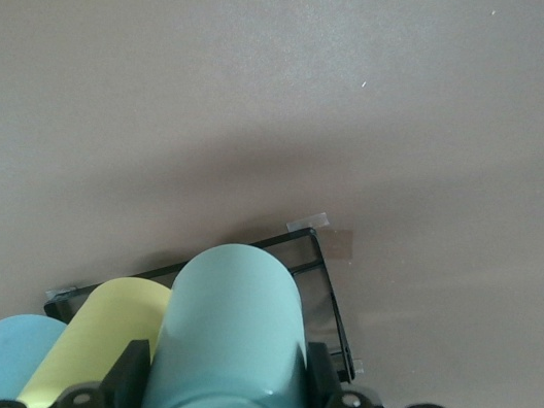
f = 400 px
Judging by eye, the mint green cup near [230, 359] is 5.3 inches from the camera.
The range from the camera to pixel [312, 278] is 12.1 inches.
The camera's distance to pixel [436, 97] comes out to 10.8 inches.
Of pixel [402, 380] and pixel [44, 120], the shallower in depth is pixel [44, 120].
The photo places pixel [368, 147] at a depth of 11.2 inches.
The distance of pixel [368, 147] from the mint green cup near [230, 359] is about 7.7 inches.
